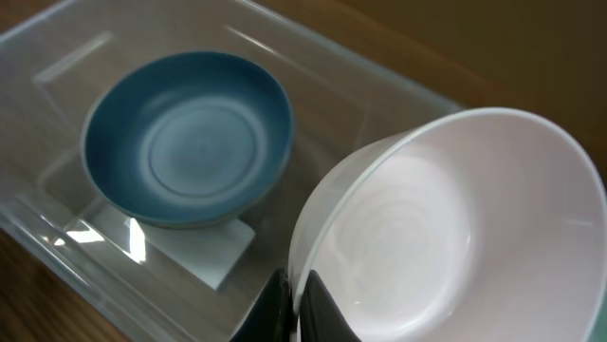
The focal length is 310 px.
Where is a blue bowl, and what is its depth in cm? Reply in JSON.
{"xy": [188, 133], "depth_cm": 35.1}
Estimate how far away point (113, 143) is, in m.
0.305
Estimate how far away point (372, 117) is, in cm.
41.7
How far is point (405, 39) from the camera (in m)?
0.498
